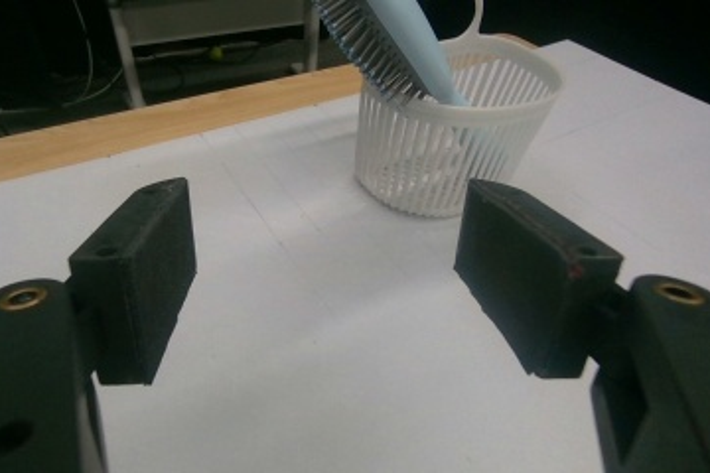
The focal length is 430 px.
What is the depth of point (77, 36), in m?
1.476
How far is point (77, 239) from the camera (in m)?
0.285
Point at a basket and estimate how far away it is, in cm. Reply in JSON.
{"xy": [432, 144], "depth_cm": 26.8}
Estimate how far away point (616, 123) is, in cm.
44.0
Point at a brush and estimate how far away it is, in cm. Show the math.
Pixel: (379, 28)
Opposite edges: (360, 68), (431, 29)
Size in the image = sqrt((431 - 360)^2 + (68 - 29)^2) = 81 px
Real size ≈ 4.2 cm
Distance = focal length * real size / size in the image = 430 * 4.2 / 81 = 22.3 cm
